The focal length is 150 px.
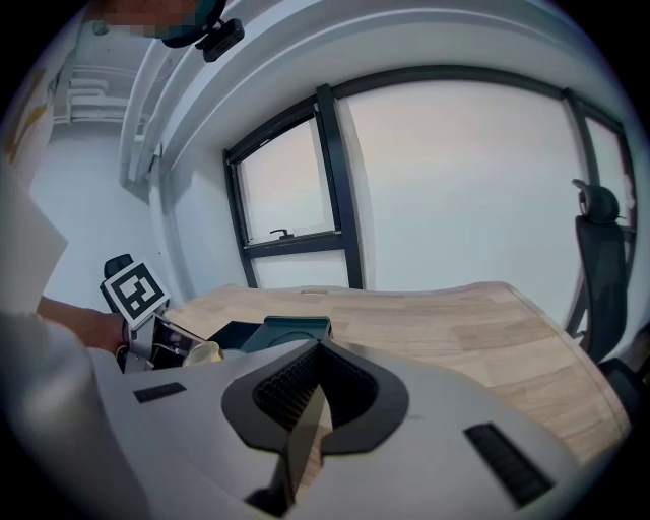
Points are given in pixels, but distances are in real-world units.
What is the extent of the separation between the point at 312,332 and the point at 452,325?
0.29 m

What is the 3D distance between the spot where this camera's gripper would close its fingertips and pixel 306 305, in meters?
0.38

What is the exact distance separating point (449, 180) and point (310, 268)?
0.89 m

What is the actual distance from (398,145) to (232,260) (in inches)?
49.37

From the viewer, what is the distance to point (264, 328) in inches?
10.18

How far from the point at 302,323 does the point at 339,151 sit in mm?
745

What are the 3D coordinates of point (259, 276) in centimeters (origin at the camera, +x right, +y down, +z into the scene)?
(-53.0, 11.2, 117.8)

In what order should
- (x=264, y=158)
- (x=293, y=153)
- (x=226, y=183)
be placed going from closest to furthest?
(x=293, y=153) < (x=264, y=158) < (x=226, y=183)

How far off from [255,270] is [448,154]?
1.43 m

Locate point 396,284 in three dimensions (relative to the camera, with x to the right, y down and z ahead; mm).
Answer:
(389, 121, 796)

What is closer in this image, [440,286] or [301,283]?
[440,286]

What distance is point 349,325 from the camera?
1.120 feet

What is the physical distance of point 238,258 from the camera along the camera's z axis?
3.541 feet

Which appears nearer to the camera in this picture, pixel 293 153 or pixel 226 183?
pixel 293 153

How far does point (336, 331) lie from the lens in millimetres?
328

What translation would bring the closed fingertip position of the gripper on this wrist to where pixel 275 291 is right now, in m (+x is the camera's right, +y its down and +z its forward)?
(-0.199, 0.068, 0.508)

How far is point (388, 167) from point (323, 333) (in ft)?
2.56

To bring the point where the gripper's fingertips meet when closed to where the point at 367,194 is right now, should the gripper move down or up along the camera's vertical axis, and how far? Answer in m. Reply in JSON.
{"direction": "up", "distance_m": 0.401}

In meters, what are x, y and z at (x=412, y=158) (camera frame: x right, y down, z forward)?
(0.413, -0.492, 0.591)

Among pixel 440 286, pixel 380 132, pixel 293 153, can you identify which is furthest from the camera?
pixel 293 153

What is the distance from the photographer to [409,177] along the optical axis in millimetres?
624

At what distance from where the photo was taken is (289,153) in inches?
31.65

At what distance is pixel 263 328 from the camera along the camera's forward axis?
0.26 m

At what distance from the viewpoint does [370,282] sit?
2.779 ft

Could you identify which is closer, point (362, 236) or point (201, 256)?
point (362, 236)

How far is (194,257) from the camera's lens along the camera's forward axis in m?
1.05

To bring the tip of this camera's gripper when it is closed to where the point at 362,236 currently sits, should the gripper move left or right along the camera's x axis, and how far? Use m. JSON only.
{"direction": "right", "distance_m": 0.195}
